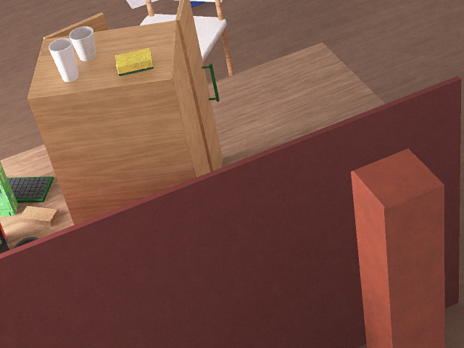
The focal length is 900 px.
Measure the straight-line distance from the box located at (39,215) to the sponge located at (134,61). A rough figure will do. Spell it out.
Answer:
Ninety-one centimetres.
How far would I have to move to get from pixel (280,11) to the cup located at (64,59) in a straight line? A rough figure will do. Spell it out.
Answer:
Two hundred ninety-nine centimetres.
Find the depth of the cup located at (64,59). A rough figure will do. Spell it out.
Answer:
Two hundred forty-five centimetres.
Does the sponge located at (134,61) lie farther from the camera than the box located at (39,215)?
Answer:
No.
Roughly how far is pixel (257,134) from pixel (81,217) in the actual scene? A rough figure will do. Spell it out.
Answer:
Eighty-six centimetres.
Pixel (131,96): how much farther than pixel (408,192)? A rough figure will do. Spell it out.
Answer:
Forty-six centimetres.
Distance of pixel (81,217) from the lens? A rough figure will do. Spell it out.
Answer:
Two hundred seventy-seven centimetres.
